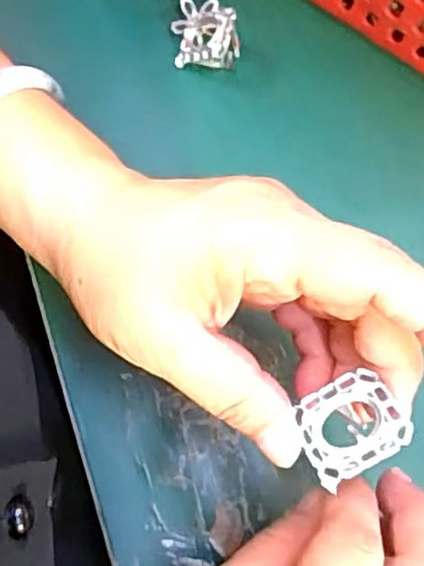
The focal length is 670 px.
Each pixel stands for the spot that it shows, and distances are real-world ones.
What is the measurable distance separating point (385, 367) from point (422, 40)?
0.558ft

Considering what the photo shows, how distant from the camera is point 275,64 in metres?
0.334

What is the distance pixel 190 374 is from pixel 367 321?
0.055 meters

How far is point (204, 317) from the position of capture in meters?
0.205

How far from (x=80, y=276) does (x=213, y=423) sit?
116mm

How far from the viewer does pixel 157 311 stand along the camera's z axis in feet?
0.662

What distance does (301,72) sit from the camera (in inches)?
13.13

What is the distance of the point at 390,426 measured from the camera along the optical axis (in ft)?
0.670

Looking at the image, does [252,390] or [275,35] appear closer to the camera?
[252,390]

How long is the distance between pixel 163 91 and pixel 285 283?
0.573ft

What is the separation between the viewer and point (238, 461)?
0.957ft

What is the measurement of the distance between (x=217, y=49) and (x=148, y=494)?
0.202 meters

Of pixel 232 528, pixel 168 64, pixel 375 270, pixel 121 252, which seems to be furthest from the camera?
pixel 168 64

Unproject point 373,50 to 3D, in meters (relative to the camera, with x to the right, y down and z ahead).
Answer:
(0.079, -0.115, 0.332)

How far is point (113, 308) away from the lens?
0.673 feet

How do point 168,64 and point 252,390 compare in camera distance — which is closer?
point 252,390

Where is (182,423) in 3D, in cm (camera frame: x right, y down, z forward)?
(-1.3, 6.0, 29.3)

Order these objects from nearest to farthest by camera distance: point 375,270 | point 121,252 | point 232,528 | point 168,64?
point 375,270, point 121,252, point 232,528, point 168,64

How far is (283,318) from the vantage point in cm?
24.0

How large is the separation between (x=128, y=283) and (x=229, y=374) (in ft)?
0.135

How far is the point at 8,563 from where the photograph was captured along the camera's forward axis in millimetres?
186

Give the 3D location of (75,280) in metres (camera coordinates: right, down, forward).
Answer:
(-0.043, -0.001, 0.208)
